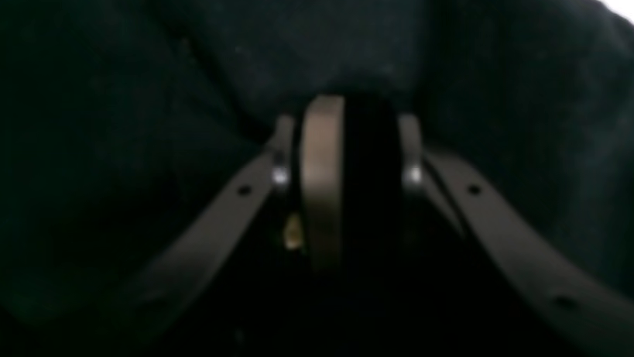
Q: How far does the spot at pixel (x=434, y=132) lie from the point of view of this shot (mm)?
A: 111 mm
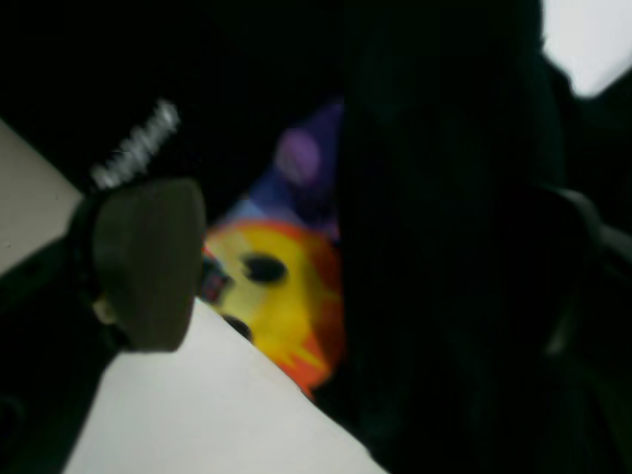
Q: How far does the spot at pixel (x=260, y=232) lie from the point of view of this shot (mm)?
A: 211 mm
